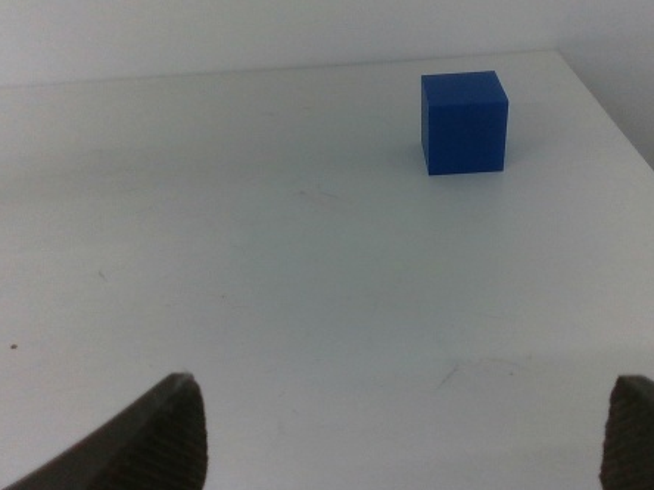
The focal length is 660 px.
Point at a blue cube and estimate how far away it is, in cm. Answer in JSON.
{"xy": [464, 102], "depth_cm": 42.2}
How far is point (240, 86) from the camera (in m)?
0.599
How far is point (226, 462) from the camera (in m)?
0.271
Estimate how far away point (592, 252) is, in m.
0.370
